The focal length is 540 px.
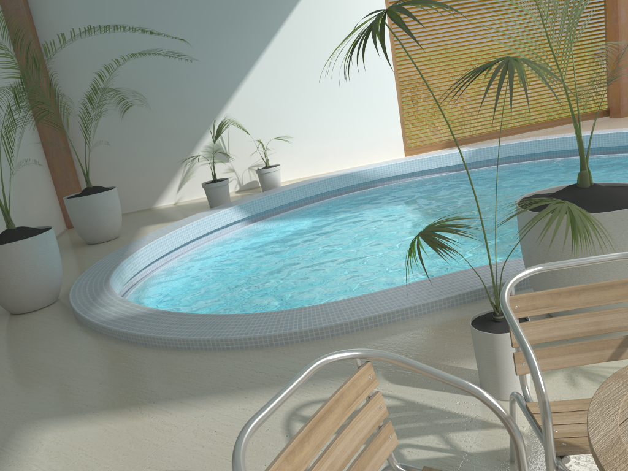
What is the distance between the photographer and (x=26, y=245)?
4.47m

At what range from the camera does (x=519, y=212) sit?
2105mm

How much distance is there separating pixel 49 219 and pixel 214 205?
2344 mm

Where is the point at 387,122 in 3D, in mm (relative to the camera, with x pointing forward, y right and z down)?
(9371, 1273, -1950)

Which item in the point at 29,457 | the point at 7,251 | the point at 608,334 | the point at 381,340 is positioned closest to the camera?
the point at 29,457

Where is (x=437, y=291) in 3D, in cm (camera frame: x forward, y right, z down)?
(339, 77, 35)

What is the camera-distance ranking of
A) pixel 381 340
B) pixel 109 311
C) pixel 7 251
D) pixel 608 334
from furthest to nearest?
pixel 7 251, pixel 109 311, pixel 381 340, pixel 608 334

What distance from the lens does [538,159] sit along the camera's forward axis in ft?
28.6

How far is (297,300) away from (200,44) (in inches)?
219

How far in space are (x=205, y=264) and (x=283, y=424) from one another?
12.9 feet

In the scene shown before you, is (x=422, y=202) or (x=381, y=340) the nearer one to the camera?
(x=381, y=340)

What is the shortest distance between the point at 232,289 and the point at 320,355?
2.28m

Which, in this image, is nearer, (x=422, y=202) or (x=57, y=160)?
(x=422, y=202)

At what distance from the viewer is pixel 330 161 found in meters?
9.34

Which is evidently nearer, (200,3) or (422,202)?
(422,202)

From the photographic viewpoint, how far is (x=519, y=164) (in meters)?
8.65

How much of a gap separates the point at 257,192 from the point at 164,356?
5580 millimetres

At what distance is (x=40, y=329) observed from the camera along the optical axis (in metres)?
4.21

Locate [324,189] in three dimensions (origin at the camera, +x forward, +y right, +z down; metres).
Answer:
(8.45, 0.17, -0.72)

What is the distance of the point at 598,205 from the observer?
259 centimetres

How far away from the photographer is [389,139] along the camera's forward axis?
9.45 metres

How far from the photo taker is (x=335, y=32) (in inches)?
350

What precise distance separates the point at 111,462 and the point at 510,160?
26.1 ft
